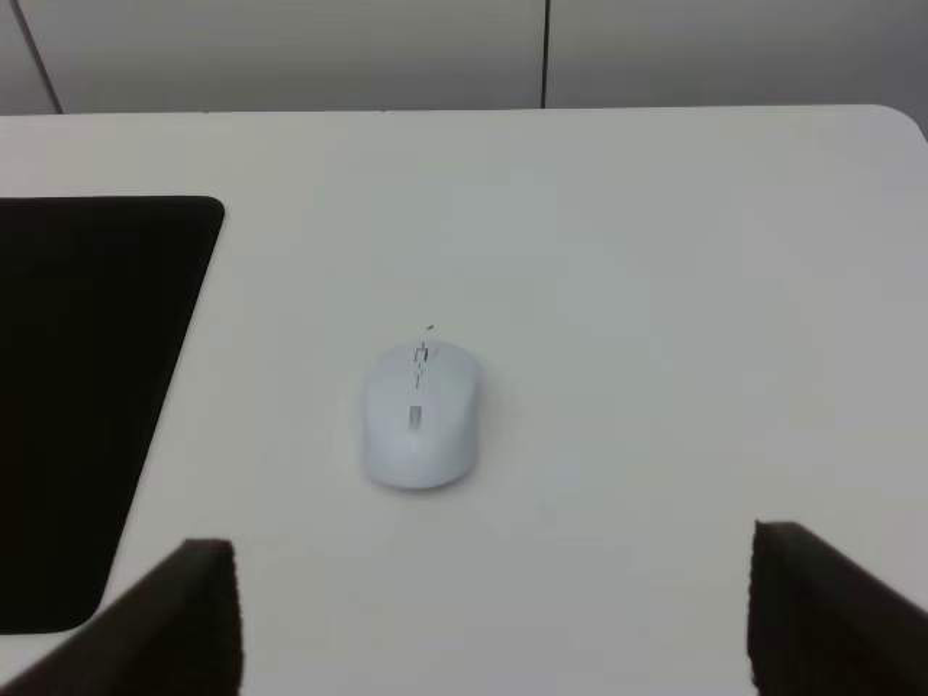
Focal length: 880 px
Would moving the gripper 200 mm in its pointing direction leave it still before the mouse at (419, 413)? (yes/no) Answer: Yes.
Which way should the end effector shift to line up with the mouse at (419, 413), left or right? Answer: Left.
